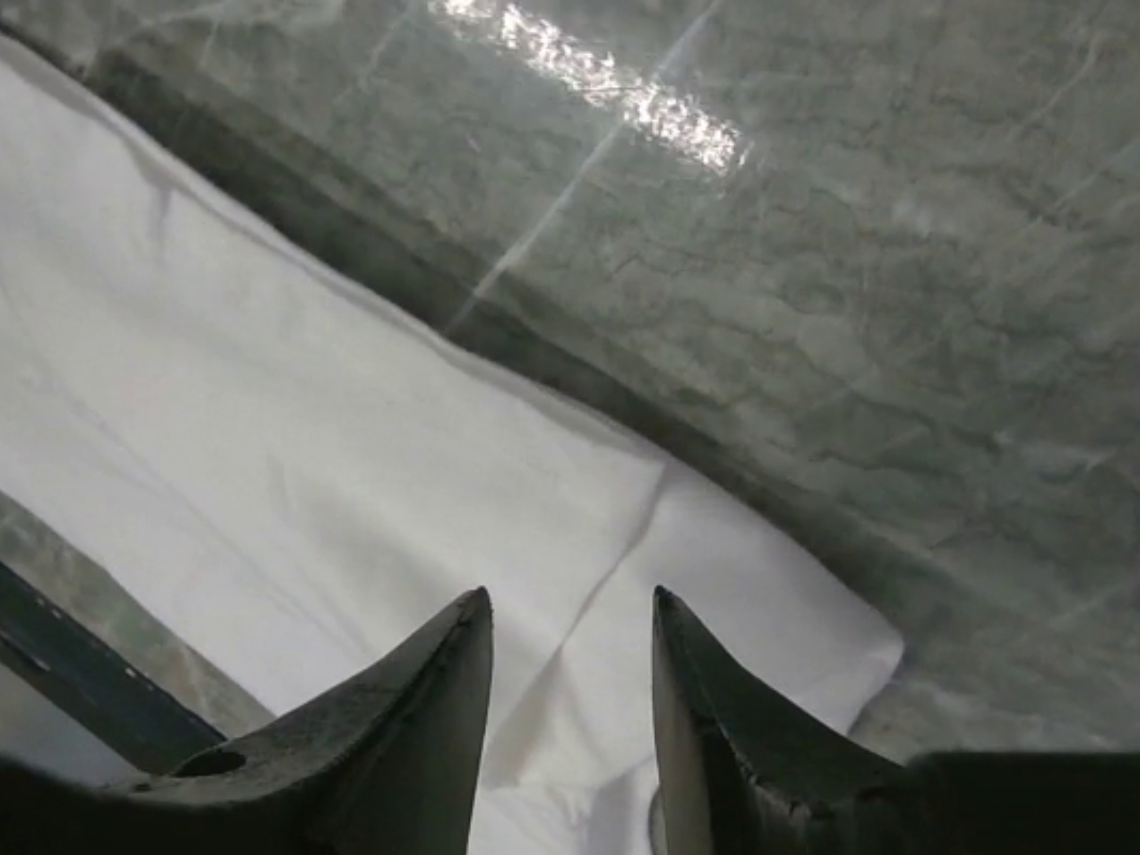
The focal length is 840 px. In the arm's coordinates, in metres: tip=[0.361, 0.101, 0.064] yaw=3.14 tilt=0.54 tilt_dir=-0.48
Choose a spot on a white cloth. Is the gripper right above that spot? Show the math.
White cloth: at (294, 471)
Going straight down, the gripper lands at: (649, 514)
Offset right in the picture ≈ -0.104 m
Offset up in the picture ≈ -0.022 m (measured in the arm's xy plane; from this camera angle, the point appears above the landing spot)
Picture right, in the arm's axes = (cos(yaw), sin(yaw)) = (cos(3.14), sin(3.14)) = (-1.000, 0.002)
Picture up, in the arm's axes = (-sin(yaw), cos(yaw)) = (-0.002, -1.000)
Move = offset right · picture right + offset up · picture up = -0.104 · (-1.000, 0.002) + (-0.022) · (-0.002, -1.000) = (0.104, 0.022) m
New position = tip + move = (0.361, 0.101) + (0.104, 0.022) = (0.465, 0.123) m
Length of the move = √(0.104² + 0.022²) = 0.106 m
Lined up (within 0.02 m)? 0.106 ≥ 0.02, so no
